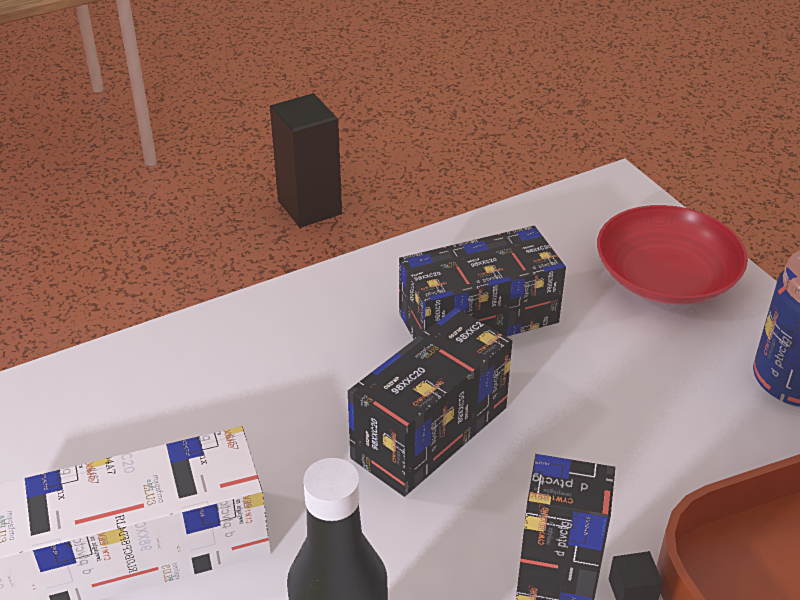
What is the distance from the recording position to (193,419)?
961 millimetres

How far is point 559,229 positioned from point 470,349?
0.293m

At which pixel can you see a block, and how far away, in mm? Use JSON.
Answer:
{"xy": [635, 577], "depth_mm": 809}

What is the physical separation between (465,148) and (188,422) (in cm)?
185.5

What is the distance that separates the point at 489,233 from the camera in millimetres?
1152

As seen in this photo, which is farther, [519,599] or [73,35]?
[73,35]

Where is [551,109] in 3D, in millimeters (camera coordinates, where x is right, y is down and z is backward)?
(380, -478, -2853)

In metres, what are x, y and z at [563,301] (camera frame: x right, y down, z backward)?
(0.154, 0.001, -1.074)

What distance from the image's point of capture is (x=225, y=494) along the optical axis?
2.642ft

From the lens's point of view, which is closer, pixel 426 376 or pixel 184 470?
pixel 184 470

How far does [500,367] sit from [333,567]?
321 mm

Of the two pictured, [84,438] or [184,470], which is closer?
[184,470]

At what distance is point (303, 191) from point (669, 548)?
171.5 centimetres

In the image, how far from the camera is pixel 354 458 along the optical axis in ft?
3.027

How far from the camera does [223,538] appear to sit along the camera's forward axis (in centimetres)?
82.7

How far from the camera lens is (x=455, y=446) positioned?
92.7 centimetres

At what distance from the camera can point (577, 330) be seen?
1044 mm

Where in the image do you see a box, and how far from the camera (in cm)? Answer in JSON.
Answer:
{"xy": [484, 283], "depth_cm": 98.8}

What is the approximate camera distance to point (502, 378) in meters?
0.936
